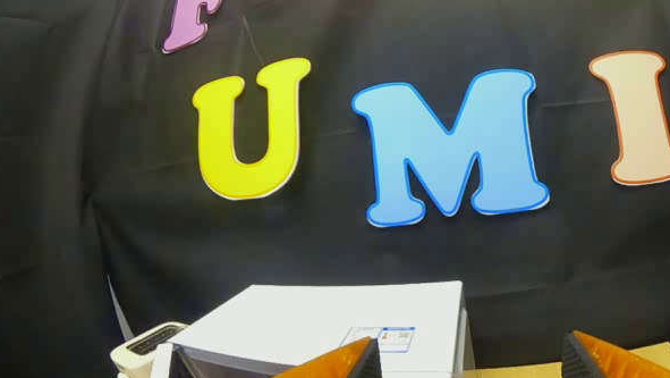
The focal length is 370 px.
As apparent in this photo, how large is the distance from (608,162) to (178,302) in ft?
3.576

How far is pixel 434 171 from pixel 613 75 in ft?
1.408

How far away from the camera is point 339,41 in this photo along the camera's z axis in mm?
715

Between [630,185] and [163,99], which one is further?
[163,99]

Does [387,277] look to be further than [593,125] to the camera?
Yes

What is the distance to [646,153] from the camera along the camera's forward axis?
499mm

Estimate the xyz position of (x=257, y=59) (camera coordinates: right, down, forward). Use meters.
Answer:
(-0.199, -0.324, 0.781)

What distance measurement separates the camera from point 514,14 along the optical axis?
0.592 m

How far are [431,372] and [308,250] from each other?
0.473 metres

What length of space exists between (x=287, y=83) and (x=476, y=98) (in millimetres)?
397

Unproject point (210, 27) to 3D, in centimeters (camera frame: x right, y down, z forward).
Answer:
(-36.8, -45.5, 83.1)

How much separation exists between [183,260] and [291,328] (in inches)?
20.00

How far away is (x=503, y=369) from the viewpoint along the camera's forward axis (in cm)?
57.4

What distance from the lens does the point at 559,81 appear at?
0.571 metres

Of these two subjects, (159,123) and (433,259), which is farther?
(159,123)

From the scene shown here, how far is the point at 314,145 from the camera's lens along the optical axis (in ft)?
2.452

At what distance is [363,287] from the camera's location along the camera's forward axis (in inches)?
24.00

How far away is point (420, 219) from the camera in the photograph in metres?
0.685

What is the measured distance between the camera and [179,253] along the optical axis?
2.867ft

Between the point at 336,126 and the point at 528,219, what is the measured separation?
0.434m

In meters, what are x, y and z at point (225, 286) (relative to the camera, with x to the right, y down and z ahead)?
(-0.287, 0.259, 0.840)
